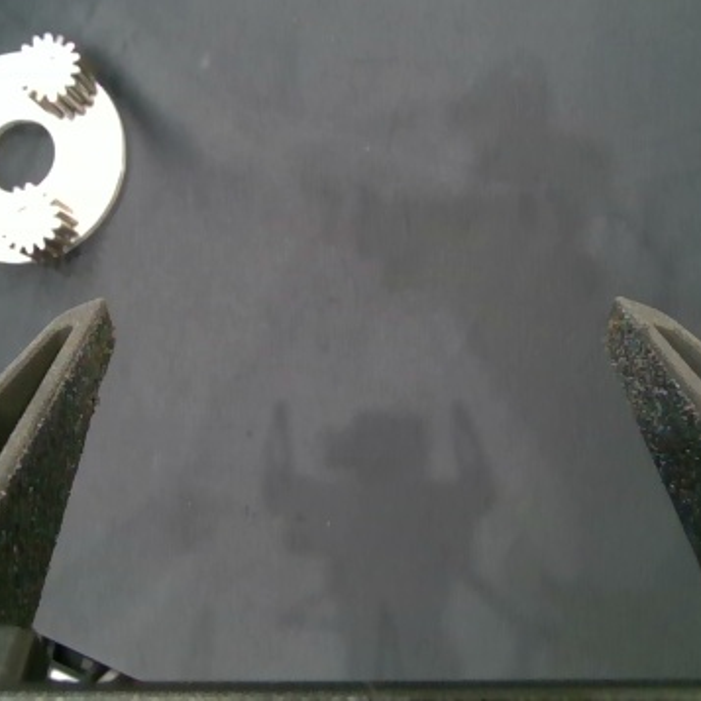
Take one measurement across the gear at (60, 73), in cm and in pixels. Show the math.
True size ≈ 3.8 cm
Opposite edges: (28, 94), (82, 61)
Size in the image = √((82 − 28)² + (94 − 61)²) = 63 px
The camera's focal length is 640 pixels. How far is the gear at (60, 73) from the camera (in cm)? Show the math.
Distance = focal length × true size / size in the image = 640 × 3.8 / 63 = 38.6 cm
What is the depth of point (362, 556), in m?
0.38
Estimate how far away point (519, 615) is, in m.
0.36
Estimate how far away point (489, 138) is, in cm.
38.0
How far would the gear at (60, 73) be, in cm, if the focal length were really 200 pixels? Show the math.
Distance = focal length × true size / size in the image = 200 × 3.8 / 63 = 12.1 cm
